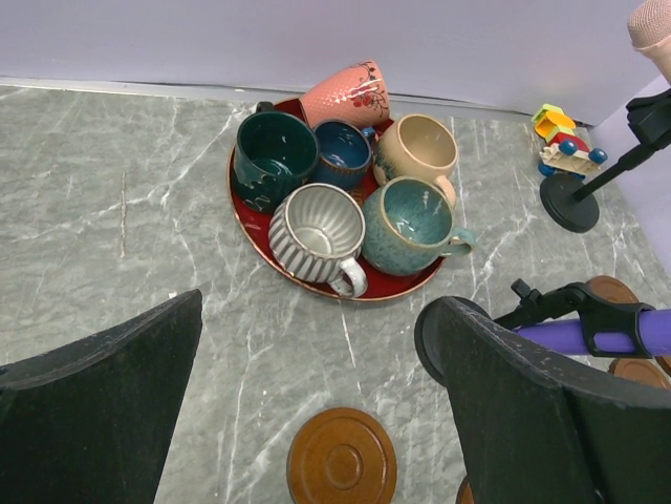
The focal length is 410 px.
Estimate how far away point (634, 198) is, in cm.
76.5
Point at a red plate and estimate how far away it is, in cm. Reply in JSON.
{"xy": [385, 288], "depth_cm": 48.7}
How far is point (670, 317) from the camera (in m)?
0.294
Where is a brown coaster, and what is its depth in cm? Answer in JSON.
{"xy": [341, 461], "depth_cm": 39.4}
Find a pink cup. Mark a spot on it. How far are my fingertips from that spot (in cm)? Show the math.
Where the fingertips would meet: at (317, 303), depth ~ 14.9 cm
Pink cup: at (352, 97), depth ~ 50.6 cm
Forward = object depth - fingertip depth = 50.6 - 14.9 = 35.7 cm
Right of the fingertips ~ 2.9 cm
Down from the fingertips ~ -21.2 cm
Total distance = sqrt(forward**2 + right**2 + down**2) = sqrt(35.7**2 + 2.9**2 + (-21.2)**2) = 41.6 cm
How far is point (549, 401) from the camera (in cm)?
6.9
